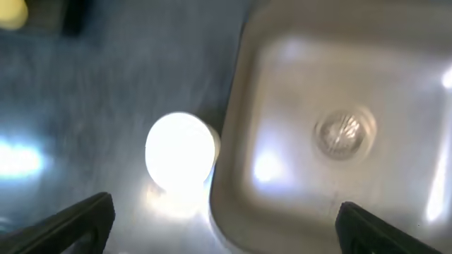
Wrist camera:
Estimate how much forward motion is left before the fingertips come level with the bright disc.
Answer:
0.122 metres
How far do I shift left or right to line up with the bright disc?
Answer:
0.048 metres left
